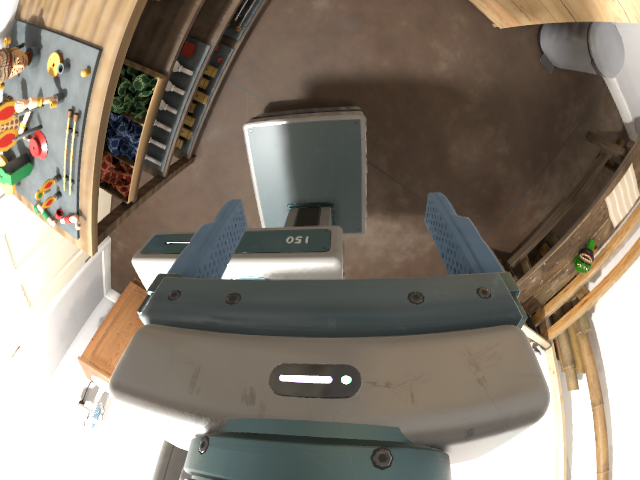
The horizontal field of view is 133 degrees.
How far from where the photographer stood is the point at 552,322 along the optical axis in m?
1.147

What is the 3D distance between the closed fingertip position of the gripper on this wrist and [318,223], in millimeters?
777

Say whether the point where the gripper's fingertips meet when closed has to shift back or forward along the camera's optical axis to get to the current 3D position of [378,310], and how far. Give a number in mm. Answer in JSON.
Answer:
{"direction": "back", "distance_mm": 95}

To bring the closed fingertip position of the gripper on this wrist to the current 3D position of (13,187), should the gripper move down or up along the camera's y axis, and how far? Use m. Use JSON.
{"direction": "up", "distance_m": 0.133}

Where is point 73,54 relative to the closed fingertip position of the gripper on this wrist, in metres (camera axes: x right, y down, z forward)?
(-0.497, -0.349, 0.136)

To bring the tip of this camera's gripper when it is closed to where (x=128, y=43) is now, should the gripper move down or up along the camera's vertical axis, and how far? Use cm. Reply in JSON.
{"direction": "up", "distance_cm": 34.8}

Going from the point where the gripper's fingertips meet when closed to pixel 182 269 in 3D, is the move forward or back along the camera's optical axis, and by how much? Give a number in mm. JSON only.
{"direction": "back", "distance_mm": 56}

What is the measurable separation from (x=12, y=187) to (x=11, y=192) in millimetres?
28

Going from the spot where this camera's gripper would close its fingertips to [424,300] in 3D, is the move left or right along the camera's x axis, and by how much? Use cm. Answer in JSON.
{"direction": "right", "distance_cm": 1.9}

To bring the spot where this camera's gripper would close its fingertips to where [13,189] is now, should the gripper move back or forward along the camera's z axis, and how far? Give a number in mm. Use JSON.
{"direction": "forward", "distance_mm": 268}

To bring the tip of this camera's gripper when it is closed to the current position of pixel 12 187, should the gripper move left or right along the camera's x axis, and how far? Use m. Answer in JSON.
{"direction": "left", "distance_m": 0.890}

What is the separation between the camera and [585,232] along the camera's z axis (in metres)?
0.856

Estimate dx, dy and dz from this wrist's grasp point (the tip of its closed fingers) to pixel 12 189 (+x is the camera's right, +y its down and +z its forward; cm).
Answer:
(-89.6, -12.7, 26.4)

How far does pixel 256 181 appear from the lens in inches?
39.92

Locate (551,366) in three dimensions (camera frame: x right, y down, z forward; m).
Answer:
(1.227, 0.671, 0.990)

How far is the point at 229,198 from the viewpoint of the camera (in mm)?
1344

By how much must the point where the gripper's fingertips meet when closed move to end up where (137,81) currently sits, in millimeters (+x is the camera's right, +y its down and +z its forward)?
(-480, -392, 359)

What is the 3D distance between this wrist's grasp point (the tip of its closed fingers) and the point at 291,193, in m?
0.894
